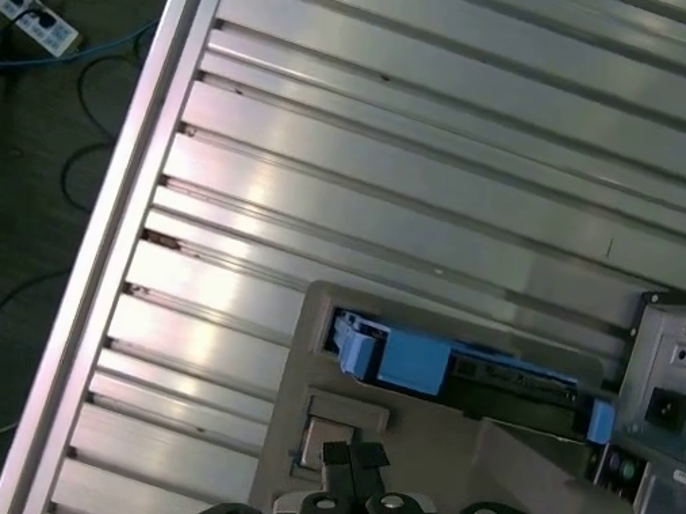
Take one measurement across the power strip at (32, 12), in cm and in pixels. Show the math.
Real span ≈ 7.6 cm
Opposite edges: (20, 28), (41, 2)
Span in pixels = √((41 - 20)² + (28 - 2)²) = 33 px
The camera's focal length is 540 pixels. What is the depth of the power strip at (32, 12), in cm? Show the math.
Depth = focal length · real span / span in pixels = 540 · 7.6 / 33 = 124.4 cm
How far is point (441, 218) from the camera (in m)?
0.386
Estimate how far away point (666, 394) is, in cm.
34.5
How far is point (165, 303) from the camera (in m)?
0.377
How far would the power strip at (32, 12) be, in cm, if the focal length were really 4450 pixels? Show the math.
Depth = focal length · real span / span in pixels = 4450 · 7.6 / 33 = 1024.8 cm
